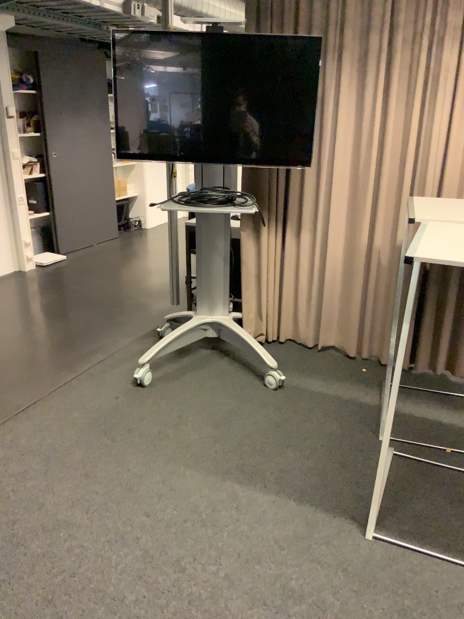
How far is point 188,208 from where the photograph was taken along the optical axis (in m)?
2.84

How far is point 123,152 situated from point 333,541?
2.17m

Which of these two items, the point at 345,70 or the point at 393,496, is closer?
the point at 393,496

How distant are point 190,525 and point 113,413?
35.5 inches

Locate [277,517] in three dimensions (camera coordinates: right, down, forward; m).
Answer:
(0.18, 0.84, 2.02)

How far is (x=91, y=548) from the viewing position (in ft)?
6.12

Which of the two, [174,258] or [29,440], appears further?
[174,258]

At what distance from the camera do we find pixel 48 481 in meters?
2.19

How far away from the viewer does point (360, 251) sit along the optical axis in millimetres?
3162

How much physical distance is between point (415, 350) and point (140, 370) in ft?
5.55

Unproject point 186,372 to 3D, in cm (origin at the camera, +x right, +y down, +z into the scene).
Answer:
(-27, 42, 314)

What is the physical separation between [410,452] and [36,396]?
1.96 metres

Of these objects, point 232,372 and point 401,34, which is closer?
point 401,34

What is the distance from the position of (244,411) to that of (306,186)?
4.65 feet

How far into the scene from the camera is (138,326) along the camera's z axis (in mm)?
3814

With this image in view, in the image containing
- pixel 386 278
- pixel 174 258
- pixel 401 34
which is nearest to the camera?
pixel 401 34

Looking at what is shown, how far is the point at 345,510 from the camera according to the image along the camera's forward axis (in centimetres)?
206

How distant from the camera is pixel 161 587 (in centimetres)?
173

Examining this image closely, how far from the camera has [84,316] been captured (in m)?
3.97

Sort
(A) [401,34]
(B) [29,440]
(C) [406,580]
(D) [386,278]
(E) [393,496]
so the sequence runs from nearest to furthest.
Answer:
(C) [406,580] < (E) [393,496] < (B) [29,440] < (A) [401,34] < (D) [386,278]

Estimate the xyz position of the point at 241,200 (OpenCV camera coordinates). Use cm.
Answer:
(6, -57, 287)

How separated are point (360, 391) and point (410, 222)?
46.7 inches

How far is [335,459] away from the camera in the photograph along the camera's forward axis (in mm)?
2363
